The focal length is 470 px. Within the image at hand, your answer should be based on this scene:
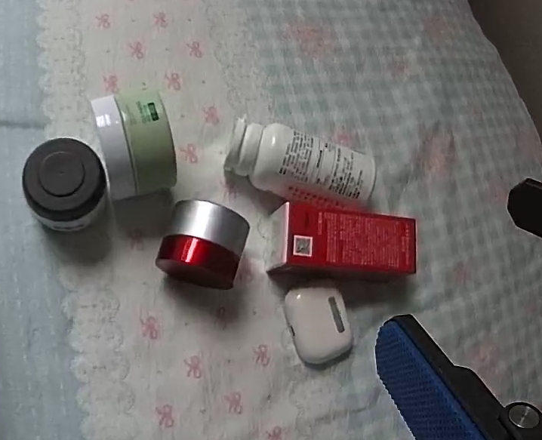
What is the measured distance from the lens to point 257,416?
299 mm

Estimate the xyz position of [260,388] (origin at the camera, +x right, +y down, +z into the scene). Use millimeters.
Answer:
(-4, 115, 305)

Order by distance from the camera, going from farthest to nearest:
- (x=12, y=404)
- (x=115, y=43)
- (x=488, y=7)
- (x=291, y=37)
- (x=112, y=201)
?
(x=488, y=7), (x=291, y=37), (x=115, y=43), (x=112, y=201), (x=12, y=404)

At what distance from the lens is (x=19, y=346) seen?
0.854 feet

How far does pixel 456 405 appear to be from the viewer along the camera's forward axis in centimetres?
8.4

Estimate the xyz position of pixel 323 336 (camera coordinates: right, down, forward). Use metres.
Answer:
(0.038, 0.080, 0.314)

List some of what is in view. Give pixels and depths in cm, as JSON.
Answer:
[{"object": "black jar", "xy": [63, 185], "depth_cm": 25.6}, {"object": "white earbud case", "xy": [319, 327], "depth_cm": 31.4}, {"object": "silver lid", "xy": [210, 223], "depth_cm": 27.9}, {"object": "green jar", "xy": [138, 142], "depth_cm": 26.1}, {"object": "white bottle", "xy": [304, 162], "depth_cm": 31.3}, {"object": "red carton", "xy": [346, 245], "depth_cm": 31.1}]

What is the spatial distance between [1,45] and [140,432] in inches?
12.05

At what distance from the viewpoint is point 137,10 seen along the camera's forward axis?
34.8cm

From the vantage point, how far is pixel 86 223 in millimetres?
281

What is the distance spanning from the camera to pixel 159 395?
0.282 m

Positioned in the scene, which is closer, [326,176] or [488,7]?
[326,176]

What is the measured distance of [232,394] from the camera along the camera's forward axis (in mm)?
298

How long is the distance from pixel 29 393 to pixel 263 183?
0.695 ft

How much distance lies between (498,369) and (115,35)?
17.07 inches

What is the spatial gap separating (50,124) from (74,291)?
0.404 feet

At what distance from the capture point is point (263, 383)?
30.7 cm
